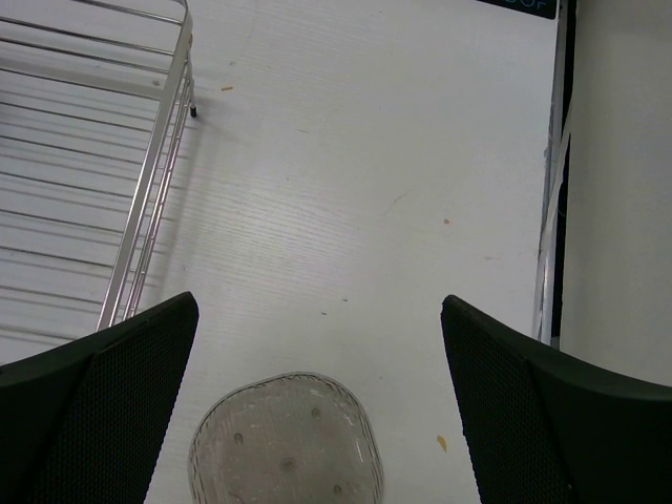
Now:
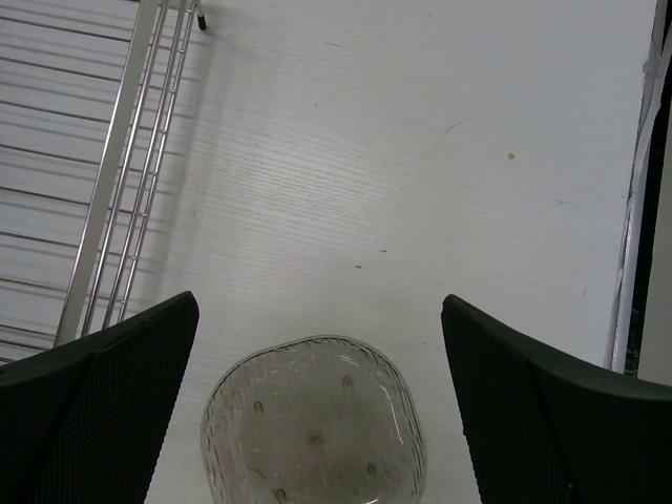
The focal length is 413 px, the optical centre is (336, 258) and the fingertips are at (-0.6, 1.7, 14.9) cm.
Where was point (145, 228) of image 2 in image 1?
[143, 283]
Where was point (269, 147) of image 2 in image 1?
[248, 214]
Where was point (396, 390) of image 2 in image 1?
[357, 418]
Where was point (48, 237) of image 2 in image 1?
[57, 292]
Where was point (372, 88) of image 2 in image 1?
[333, 166]
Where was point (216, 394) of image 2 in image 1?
[202, 427]
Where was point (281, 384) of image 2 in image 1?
[259, 417]
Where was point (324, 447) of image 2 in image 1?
[296, 472]
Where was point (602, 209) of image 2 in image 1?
[520, 263]
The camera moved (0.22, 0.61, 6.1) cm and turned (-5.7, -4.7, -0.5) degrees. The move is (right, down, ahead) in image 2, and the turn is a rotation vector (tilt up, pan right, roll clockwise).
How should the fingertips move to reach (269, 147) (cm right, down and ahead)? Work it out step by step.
Same point in image 1: (248, 214)
Lens distortion: small
With the camera's turn undone = (248, 214) rotated by (5.7, 4.7, 0.5) degrees = (282, 172)
Disparity in y = 172 - 147 = 25 px
Pixels from centre = 172 - 258 = -86 px
Depth = (focal length * move down - pixels from centre * move ahead) / disparity = (413 * 0.61 - (-86) * 6.1) / 25 = (251.93 - (-524.6)) / 25 = 776.53 / 25 = 31.1 cm
Right of the camera = (x - centre x) * depth / focal length = (269 - 336) * 31.1 / 413 = -5.0 cm
Down from the camera = (y - centre y) * depth / focal length = (147 - 258) * 31.1 / 413 = -8.4 cm
From the fingertips = (right, down, depth) - fingertips = (-5.0, -8.4, 31.1) - (-0.6, 1.7, 14.9) = (-4.4, -10.1, 16.2) cm
Would closing now pinch that exact spot? no
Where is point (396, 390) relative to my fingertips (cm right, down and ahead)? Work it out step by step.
Same point in image 1: (357, 418)
Lens distortion: small
With the camera's turn undone = (357, 418) rotated by (5.7, 4.7, 0.5) degrees = (389, 374)
Disparity in y = 374 - 390 = -16 px
Pixels from centre = 374 - 258 = 116 px
Depth = (focal length * move down - pixels from centre * move ahead) / disparity = (413 * 0.61 - 116 * 6.1) / (-16) = (251.93 - 707.6) / (-16) = -455.67 / (-16) = 28.5 cm
Right of the camera = (x - centre x) * depth / focal length = (396 - 336) * 28.5 / 413 = 4.1 cm
Down from the camera = (y - centre y) * depth / focal length = (390 - 258) * 28.5 / 413 = 9.1 cm
From the fingertips = (right, down, depth) - fingertips = (4.1, 9.1, 28.5) - (-0.6, 1.7, 14.9) = (4.7, 7.4, 13.6) cm
Would closing now pinch that exact spot? no
